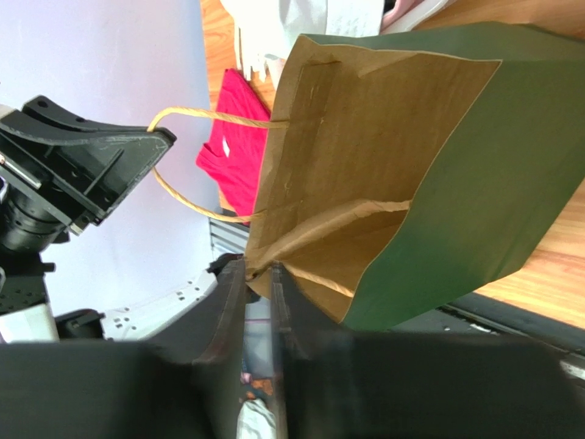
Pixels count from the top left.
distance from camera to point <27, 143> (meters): 0.270
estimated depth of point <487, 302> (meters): 0.465
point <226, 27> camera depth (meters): 0.761
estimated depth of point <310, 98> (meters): 0.255
